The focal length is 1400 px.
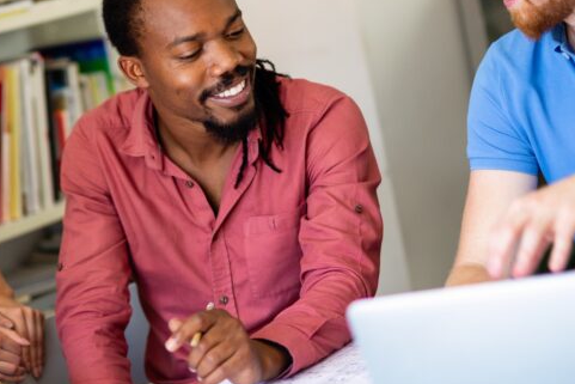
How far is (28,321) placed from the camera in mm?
2185

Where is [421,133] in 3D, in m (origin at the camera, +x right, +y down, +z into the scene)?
(0.32, -0.14, 3.39)

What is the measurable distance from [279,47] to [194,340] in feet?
5.85

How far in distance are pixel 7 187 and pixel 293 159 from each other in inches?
45.9

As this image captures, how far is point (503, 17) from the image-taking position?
349 cm

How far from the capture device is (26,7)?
312 centimetres

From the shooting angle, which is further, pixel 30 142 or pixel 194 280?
pixel 30 142

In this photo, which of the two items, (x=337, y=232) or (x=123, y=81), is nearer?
(x=337, y=232)

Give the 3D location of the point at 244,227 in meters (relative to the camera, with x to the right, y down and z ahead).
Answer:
(-0.07, 0.06, 2.16)

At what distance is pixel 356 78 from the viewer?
10.7ft

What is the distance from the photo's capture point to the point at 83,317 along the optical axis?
2121mm

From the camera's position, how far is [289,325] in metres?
1.87

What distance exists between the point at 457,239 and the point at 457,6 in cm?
58

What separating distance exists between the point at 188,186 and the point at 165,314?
21 cm

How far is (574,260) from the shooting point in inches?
134

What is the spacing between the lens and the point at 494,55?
6.54 feet

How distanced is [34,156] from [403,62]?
2.96ft

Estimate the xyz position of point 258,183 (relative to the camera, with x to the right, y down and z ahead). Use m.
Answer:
(-0.04, -0.01, 2.17)

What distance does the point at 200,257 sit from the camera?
7.16 feet

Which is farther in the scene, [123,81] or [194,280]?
[123,81]

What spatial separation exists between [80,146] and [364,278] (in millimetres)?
541
